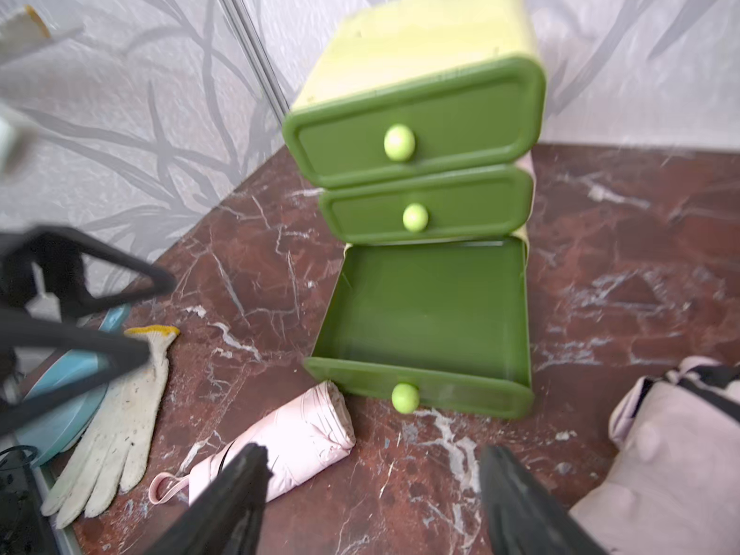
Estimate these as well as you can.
how far is the bottom drawer at (425,323) away from the gripper tips
Answer in centimeters. -> 25.7
Tell me how far the end effector's fingertips are from the round pale-green knob at (399,138). Answer in centimeters. -> 20.4
